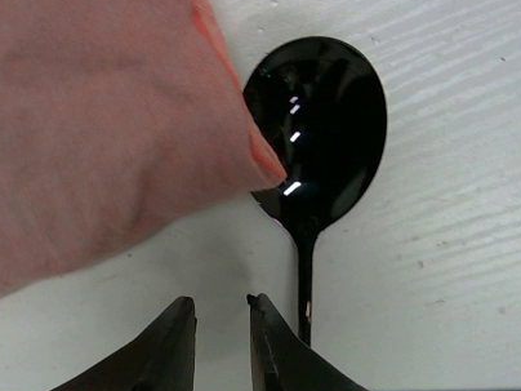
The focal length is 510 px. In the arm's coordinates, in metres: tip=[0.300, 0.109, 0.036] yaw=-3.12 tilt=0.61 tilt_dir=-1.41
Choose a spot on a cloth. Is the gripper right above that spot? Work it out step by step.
Cloth: pixel (35, 106)
Spot straight below the gripper: (226, 294)
Offset right in the image ≈ -0.042 m
Offset up in the image ≈ 0.058 m
Image right, in the arm's axes = (cos(yaw), sin(yaw)) = (cos(-3.12), sin(-3.12)) = (-1.000, -0.022)
Image up, in the arm's axes = (-sin(yaw), cos(yaw)) = (0.022, -1.000)
Move = offset right × image right + offset up × image up = -0.042 × (-1.000, -0.022) + 0.058 × (0.022, -1.000) = (0.043, -0.057) m
Goal = tip + move = (0.300, 0.109) + (0.043, -0.057) = (0.343, 0.052) m
Distance to move = √(0.043² + (-0.057)²) = 0.071 m
Lined up (within 0.02 m)? 0.071 ≥ 0.02, so no
